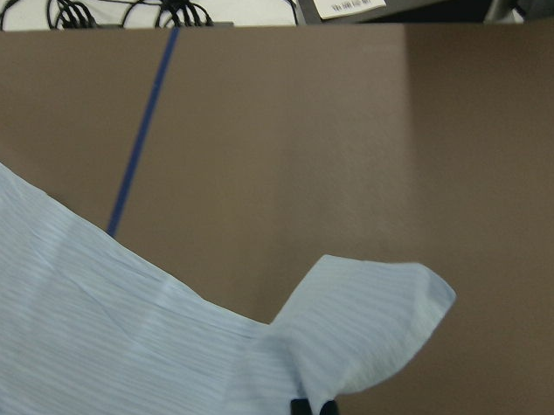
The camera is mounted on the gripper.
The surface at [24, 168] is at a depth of 40.2 cm.
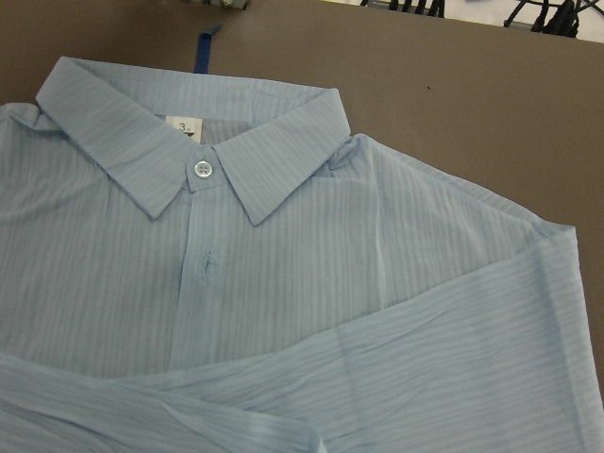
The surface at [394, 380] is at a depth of 27.3 cm.
